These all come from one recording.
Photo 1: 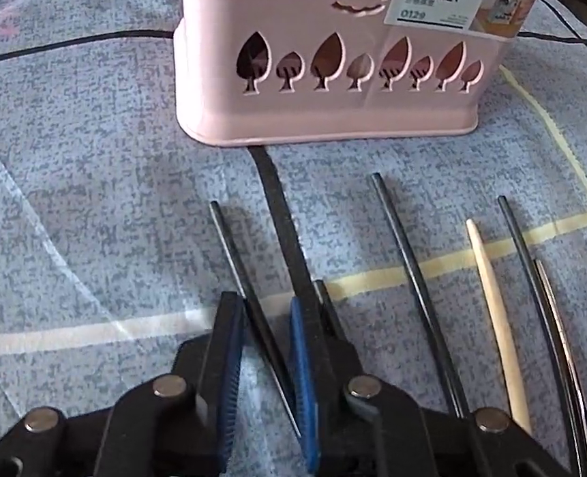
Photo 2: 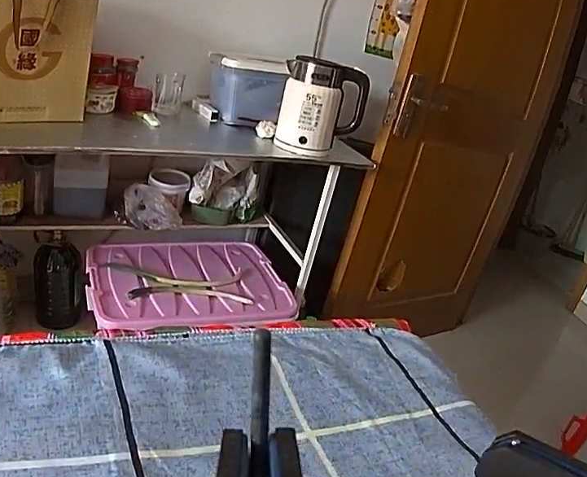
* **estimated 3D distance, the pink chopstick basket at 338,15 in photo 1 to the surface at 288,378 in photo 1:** 5 inches
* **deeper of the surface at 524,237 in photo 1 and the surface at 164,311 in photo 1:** the surface at 524,237 in photo 1
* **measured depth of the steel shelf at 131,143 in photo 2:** 42 inches
